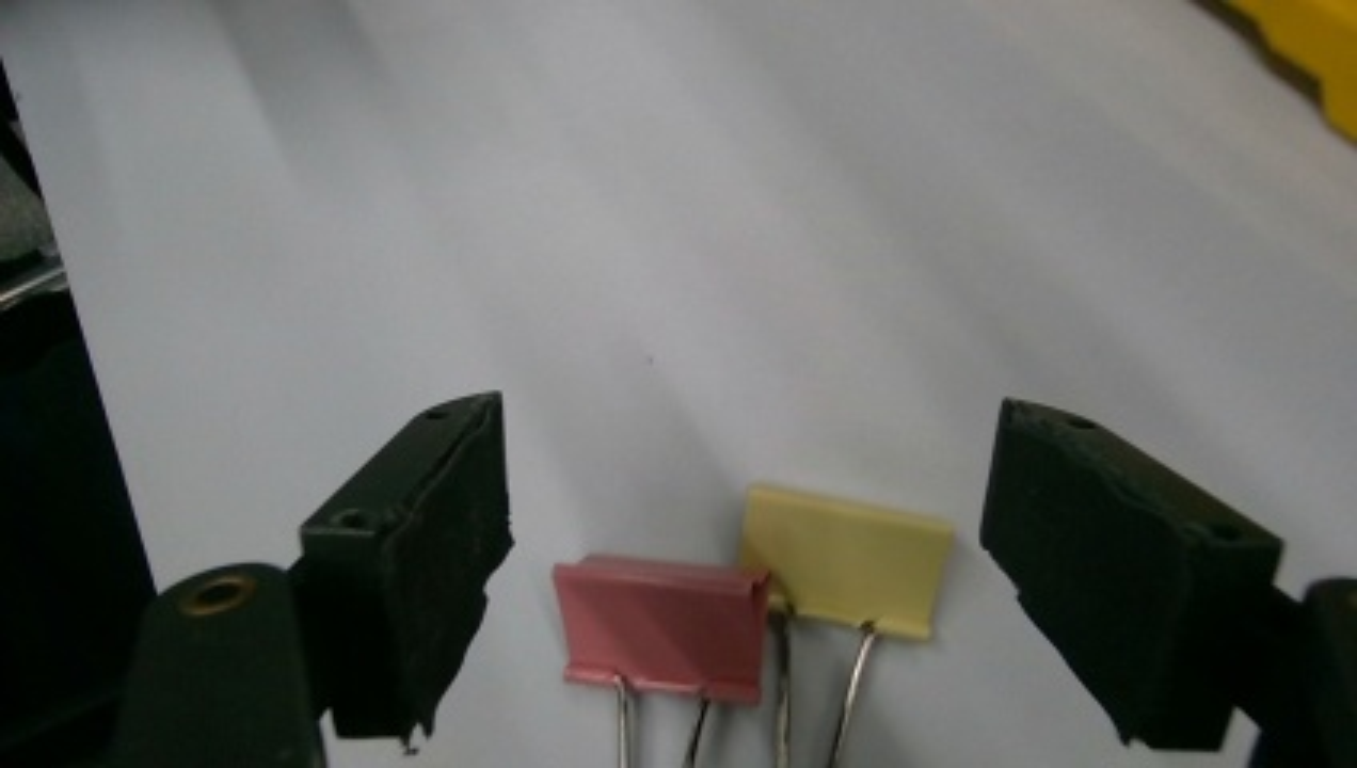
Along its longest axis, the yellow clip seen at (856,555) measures 0.04 metres.
